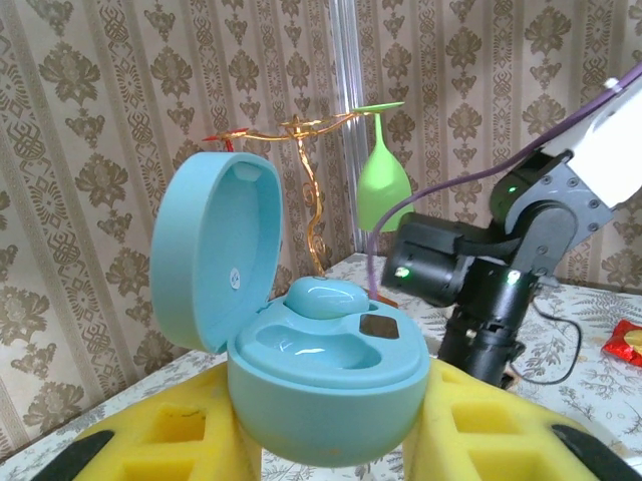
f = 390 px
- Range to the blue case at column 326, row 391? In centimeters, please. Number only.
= 5.9
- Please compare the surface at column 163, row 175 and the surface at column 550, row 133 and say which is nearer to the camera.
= surface at column 550, row 133
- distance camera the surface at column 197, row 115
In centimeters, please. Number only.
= 63.0
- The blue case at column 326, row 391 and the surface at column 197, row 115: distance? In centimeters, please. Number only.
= 64.7
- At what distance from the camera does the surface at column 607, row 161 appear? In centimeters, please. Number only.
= 26.6
